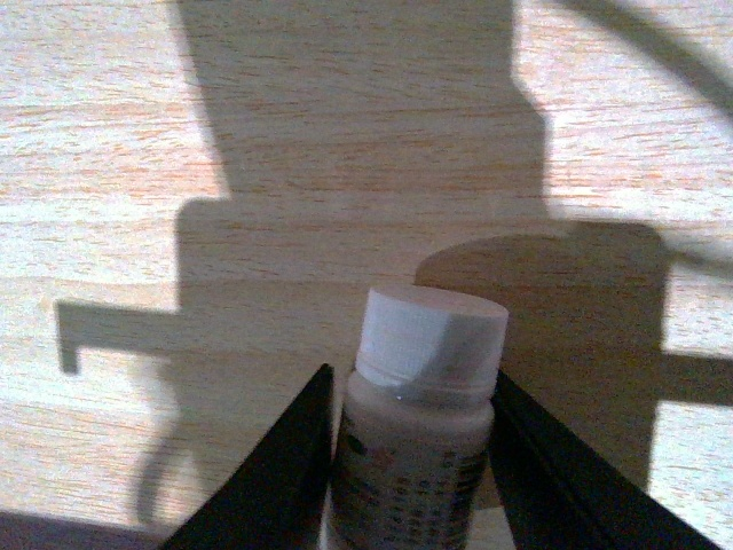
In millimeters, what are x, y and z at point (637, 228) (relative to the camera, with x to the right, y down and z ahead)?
(56, -11, 93)

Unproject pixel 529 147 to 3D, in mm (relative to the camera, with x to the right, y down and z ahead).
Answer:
(34, -28, 94)

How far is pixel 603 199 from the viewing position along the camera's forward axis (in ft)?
0.307

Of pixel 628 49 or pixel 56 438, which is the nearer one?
pixel 628 49

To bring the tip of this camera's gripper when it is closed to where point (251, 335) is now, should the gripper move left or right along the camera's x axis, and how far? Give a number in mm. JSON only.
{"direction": "left", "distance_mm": 36}

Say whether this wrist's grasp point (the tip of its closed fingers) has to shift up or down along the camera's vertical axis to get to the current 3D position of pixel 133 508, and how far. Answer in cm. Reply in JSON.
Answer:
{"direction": "down", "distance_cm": 4.2}

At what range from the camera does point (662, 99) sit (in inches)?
3.49

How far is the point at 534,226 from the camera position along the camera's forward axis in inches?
3.80

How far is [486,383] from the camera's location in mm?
81

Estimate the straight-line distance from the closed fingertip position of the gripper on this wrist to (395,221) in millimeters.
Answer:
36

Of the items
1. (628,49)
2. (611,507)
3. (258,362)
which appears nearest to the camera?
(611,507)

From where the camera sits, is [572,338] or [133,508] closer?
[572,338]

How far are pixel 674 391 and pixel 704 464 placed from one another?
18 millimetres

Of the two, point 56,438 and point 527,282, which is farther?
point 56,438

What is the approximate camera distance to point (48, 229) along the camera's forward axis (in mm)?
117

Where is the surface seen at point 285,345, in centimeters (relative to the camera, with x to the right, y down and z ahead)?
(-2.0, 1.6, 11.1)

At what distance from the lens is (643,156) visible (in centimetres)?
9.1

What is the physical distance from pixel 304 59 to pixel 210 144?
0.096 feet

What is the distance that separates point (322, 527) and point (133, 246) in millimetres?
80

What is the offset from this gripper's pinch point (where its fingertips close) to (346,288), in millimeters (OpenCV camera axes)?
(-13, -21, 6)

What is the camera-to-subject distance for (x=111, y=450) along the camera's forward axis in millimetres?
125

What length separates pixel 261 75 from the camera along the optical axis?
102mm

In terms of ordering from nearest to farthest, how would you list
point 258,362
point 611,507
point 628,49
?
point 611,507
point 628,49
point 258,362

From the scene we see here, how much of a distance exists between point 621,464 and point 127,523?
13.1 centimetres

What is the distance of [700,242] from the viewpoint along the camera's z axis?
9.2 cm

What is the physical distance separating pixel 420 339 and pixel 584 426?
52mm
